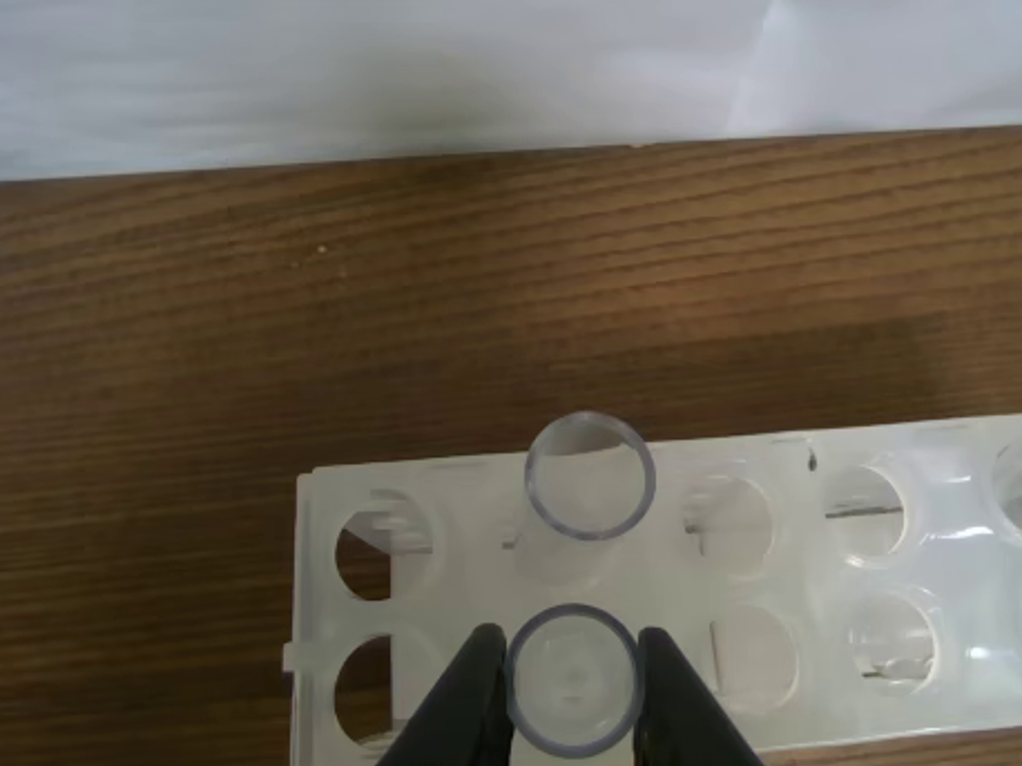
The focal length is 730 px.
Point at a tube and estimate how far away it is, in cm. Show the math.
Location: (574, 675)
Opposite edges: (574, 604), (574, 758)
Apparent span = 758 - 604 = 154 px
Real span: about 1.7 cm
Distance from the camera = focal length * real span / apparent span = 730 * 1.7 / 154 = 8.1 cm
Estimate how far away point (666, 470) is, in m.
0.135
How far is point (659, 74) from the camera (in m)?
0.241
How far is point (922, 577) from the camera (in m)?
0.133
